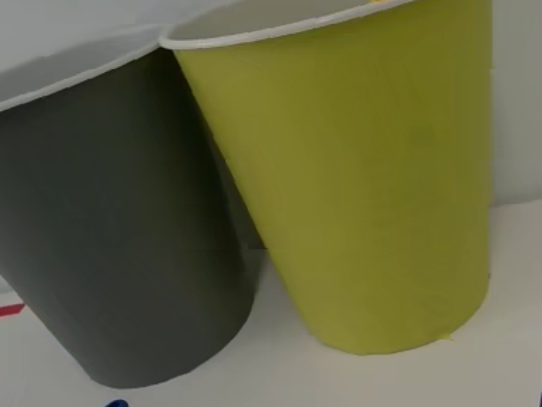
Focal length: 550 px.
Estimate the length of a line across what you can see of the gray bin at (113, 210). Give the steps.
Real span ≈ 27.9 cm
Edge pixels: (56, 55), (159, 380)
Span in pixels = √((159 - 56)² + (380 - 55)²) = 341 px
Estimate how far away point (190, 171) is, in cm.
38.1
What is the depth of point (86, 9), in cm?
44.1
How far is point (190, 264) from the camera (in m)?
0.398
